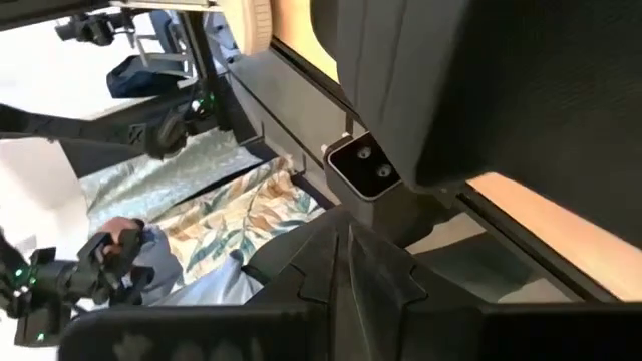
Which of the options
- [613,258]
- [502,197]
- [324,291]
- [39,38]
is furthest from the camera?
[39,38]

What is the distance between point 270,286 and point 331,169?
5.27 inches

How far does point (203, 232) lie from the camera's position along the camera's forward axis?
2436mm

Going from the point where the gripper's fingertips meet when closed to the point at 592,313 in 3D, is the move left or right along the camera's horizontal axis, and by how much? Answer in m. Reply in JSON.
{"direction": "right", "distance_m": 0.019}

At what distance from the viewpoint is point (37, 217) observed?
10.480 ft

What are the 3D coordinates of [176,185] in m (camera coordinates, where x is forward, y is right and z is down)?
(2.841, -1.252, 0.062)

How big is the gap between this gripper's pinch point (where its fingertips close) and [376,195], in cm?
7.4

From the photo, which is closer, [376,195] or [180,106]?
[376,195]

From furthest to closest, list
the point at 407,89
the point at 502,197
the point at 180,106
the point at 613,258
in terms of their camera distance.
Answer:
the point at 180,106 → the point at 502,197 → the point at 613,258 → the point at 407,89

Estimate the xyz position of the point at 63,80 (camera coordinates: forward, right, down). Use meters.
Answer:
(2.721, -2.156, -0.819)

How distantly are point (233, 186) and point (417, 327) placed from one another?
2.807m

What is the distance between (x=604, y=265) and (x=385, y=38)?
0.131 m

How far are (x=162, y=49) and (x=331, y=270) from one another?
10.276 feet

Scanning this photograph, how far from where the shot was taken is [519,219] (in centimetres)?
16.1

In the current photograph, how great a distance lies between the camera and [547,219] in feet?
0.484

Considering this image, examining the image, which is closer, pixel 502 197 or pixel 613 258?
pixel 613 258

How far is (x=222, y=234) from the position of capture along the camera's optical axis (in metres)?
2.403

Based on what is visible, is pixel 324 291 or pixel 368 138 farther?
pixel 368 138

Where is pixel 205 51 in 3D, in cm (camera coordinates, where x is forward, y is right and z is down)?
(52.0, -18.3, -20.2)

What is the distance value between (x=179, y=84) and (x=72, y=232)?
75.85 inches

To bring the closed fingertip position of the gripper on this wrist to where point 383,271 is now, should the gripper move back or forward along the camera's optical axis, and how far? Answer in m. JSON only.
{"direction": "back", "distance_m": 0.038}

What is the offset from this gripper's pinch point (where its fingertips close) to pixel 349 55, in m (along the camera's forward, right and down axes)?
(0.020, 0.001, -0.067)

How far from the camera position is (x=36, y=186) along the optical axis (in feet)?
9.988

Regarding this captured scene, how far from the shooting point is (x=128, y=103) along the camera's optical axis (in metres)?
2.800

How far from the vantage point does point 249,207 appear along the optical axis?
2.567 m

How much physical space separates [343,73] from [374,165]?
6.8cm

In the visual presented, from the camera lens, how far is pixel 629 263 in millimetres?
126
